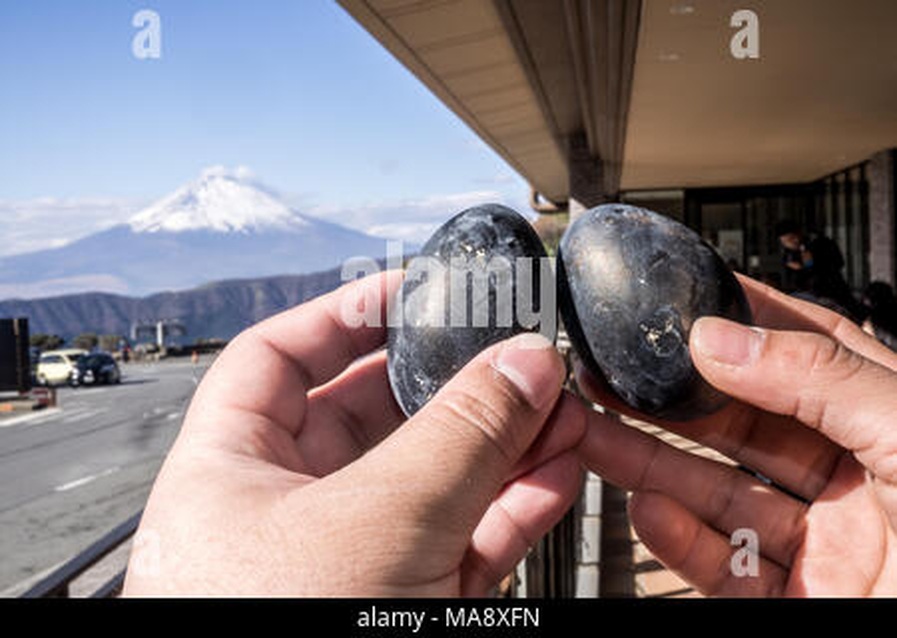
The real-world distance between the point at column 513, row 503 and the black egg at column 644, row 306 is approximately 2.4 in.
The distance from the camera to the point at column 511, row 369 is 8.9 in.
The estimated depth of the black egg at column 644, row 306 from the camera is 9.3 in.
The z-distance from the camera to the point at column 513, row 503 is 9.9 in.
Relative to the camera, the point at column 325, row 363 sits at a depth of 10.7 in.
